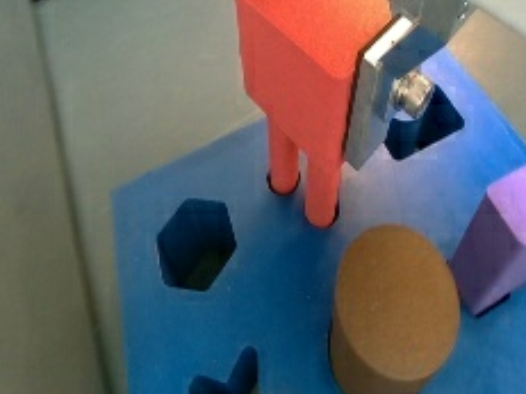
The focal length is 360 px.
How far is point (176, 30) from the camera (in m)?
0.354
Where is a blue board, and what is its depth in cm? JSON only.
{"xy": [142, 354], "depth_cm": 16.2}
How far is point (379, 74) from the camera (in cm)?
10.4
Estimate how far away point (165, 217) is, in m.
0.198
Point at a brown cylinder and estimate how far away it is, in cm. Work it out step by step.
Pixel: (392, 322)
Edges: (333, 321), (458, 321)
Size in the image = 458 - 333 = 125 px
Real size: about 4.0 cm
Distance = focal length * real size / size in the image = 360 * 4.0 / 125 = 11.5 cm
